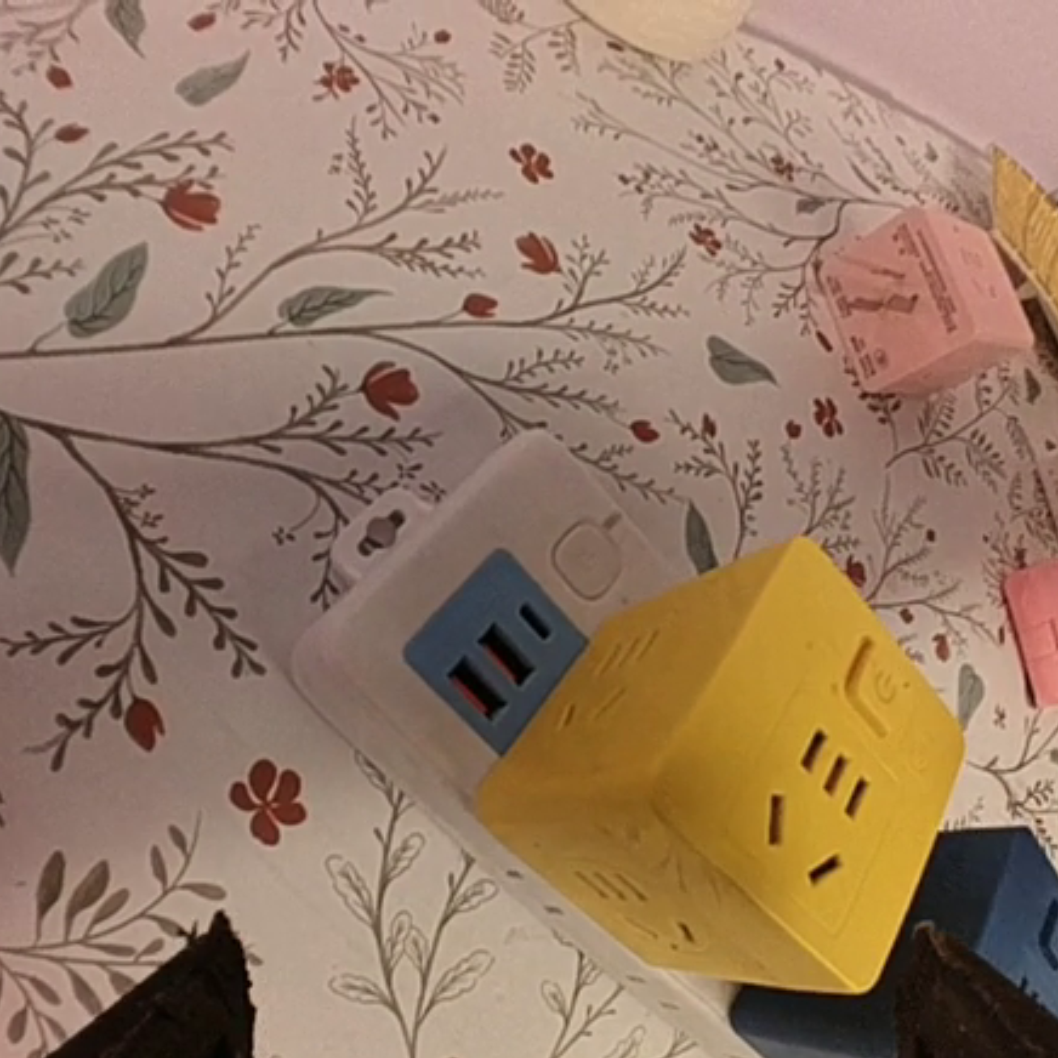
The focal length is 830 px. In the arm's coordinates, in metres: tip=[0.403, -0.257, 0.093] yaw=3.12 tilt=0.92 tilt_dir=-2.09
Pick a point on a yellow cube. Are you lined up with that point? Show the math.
Yellow cube: at (738, 755)
Spot straight below the gripper: (359, 923)
Offset right in the picture ~ 0.028 m
Offset up in the picture ~ 0.032 m
Picture right, in the arm's axes = (cos(yaw), sin(yaw)) = (cos(3.12), sin(3.12)) = (-1.000, 0.022)
Picture up, in the arm's axes = (-sin(yaw), cos(yaw)) = (-0.022, -1.000)
Move = offset right * picture right + offset up * picture up = 0.028 * (-1.000, 0.022) + 0.032 * (-0.022, -1.000) = (-0.029, -0.031) m
Target = tip + move = (0.403, -0.257) + (-0.029, -0.031) = (0.374, -0.288) m
Distance to move = sqrt((-0.029)**2 + (-0.031)**2) = 0.042 m
Lined up (within 0.02 m)? 0.042 >= 0.02, so no
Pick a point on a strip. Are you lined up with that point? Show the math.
Strip: at (389, 641)
Spot straight below the gripper: (359, 923)
Offset right in the picture ~ -0.005 m (measured parallel to the ground, though from here the point appears right of the landing spot)
Offset up in the picture ~ 0.057 m
Picture right, in the arm's axes = (cos(yaw), sin(yaw)) = (cos(3.12), sin(3.12)) = (-1.000, 0.022)
Picture up, in the arm's axes = (-sin(yaw), cos(yaw)) = (-0.022, -1.000)
Move = offset right * picture right + offset up * picture up = -0.005 * (-1.000, 0.022) + 0.057 * (-0.022, -1.000) = (0.004, -0.057) m
Target = tip + move = (0.403, -0.257) + (0.004, -0.057) = (0.407, -0.314) m
Distance to move = sqrt(0.004**2 + (-0.057)**2) = 0.057 m
Lined up (within 0.02 m)? 0.057 >= 0.02, so no
